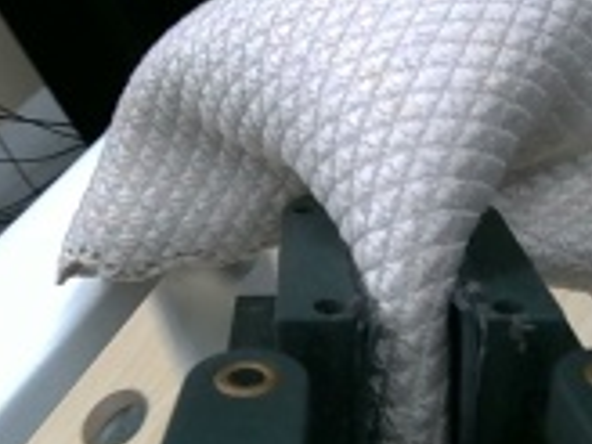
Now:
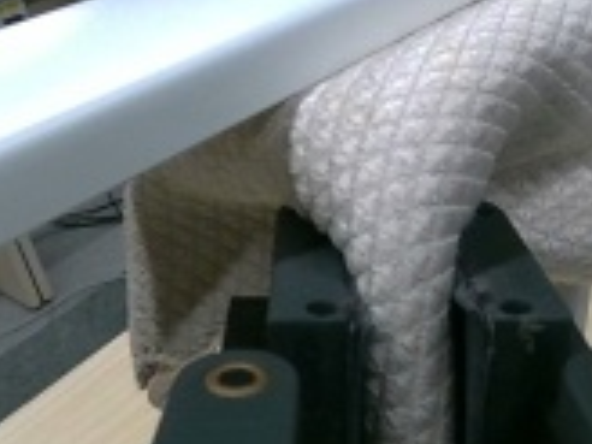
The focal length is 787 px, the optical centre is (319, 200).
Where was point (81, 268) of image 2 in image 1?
hidden
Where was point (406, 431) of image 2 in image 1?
moved
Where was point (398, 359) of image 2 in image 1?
moved
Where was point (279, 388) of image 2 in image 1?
on the gripper
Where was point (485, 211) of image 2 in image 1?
on the gripper
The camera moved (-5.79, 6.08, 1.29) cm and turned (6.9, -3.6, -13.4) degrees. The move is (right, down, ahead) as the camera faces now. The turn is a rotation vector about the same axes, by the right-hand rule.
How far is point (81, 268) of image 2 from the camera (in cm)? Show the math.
Match in image 1: hidden, so can't triangulate
Depth ≈ 197.0 cm
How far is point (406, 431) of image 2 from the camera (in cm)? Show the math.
Match in image 1: it moved, so can't triangulate
Depth ≈ 8.2 cm
